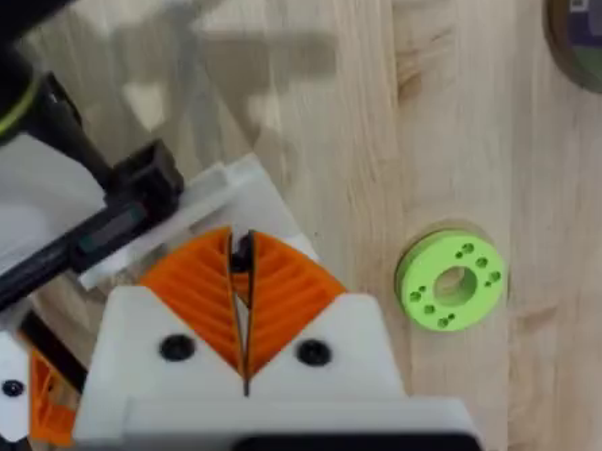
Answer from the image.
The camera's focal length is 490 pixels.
- the lime-green disc, width
1: 0.09 m
2: 0.05 m
3: 0.14 m
4: 0.22 m
- 1
- At what distance from the camera does the lime-green disc appear?
1: 1.66 m
2: 0.43 m
3: 0.84 m
- 2
